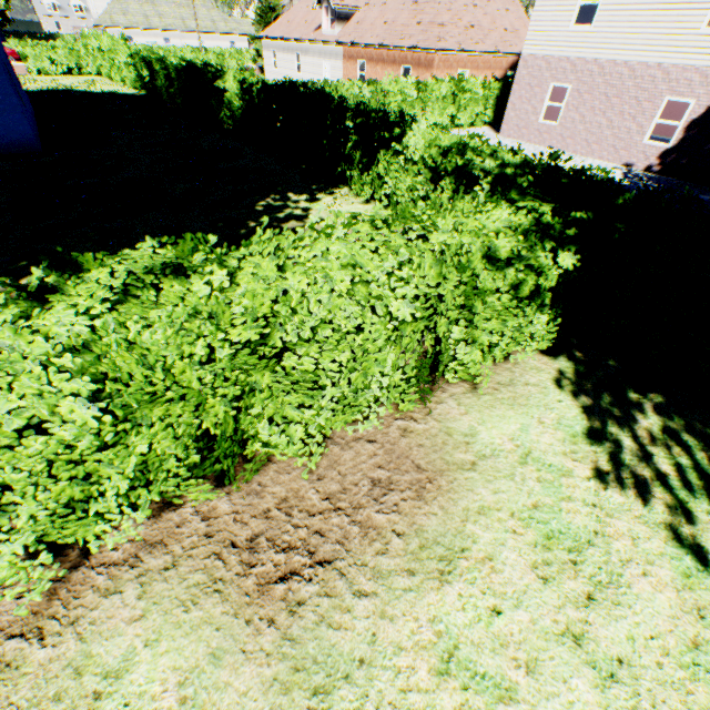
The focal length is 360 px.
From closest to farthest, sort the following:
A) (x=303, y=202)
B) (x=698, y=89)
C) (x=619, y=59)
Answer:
1. (x=303, y=202)
2. (x=698, y=89)
3. (x=619, y=59)

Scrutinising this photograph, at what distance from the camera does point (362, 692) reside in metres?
2.69

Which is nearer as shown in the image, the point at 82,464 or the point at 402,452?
the point at 82,464

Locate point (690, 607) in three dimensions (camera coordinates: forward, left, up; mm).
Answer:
(3203, -3028, -2277)

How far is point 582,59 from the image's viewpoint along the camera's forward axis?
51.4 ft

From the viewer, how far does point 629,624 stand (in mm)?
3088

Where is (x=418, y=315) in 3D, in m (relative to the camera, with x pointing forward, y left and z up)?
(3.34, -0.60, 0.37)

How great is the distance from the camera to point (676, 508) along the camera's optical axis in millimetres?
3900

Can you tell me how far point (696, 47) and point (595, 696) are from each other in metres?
20.1

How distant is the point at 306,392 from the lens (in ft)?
10.5

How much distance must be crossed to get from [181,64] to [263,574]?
24955 mm

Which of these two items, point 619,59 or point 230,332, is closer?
point 230,332

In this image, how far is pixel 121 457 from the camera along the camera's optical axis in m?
2.77

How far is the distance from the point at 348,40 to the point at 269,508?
33.8 m

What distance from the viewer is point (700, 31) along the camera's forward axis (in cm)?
1269

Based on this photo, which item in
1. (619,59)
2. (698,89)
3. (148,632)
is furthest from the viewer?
(619,59)

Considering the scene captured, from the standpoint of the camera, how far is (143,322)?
2.59 m

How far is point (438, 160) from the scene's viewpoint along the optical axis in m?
7.60

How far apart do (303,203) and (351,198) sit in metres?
1.57

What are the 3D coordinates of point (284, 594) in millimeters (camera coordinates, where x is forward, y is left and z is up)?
(3137, 622, -2112)

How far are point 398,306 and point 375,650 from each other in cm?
288

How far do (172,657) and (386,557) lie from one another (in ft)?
6.20

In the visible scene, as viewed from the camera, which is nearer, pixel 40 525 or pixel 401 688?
pixel 40 525
